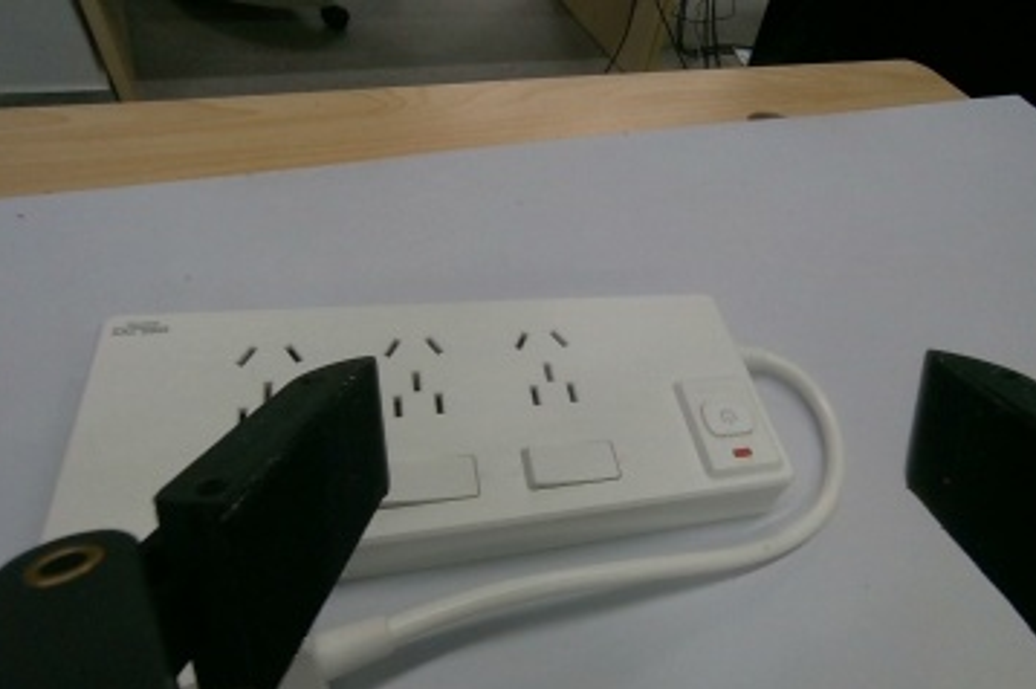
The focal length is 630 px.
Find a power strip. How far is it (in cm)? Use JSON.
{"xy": [580, 429], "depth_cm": 20.3}
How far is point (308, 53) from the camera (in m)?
1.50
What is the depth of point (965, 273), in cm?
35.1
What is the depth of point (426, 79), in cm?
152.9
